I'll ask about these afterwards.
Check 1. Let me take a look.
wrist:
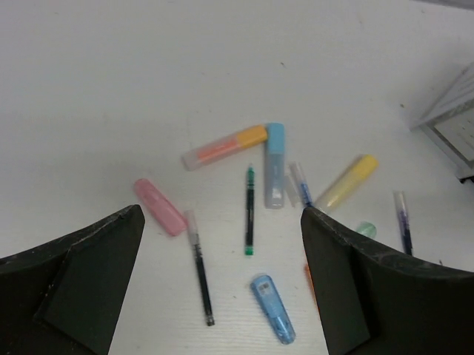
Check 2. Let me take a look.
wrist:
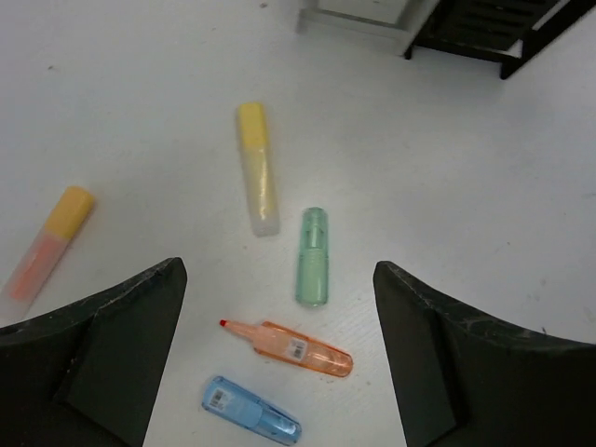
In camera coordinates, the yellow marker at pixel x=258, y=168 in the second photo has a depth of 32.0 centimetres.
